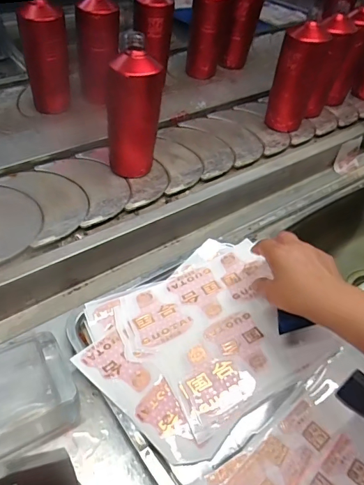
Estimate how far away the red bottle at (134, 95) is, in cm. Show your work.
Opposite edges: (142, 34), (121, 177)
True size ≈ 22.6 cm
Size in the image = √((142 - 121)² + (177 - 34)²) = 145 px
Focal length ≈ 390 px
Distance = focal length × true size / size in the image = 390 × 22.6 / 145 = 60.8 cm
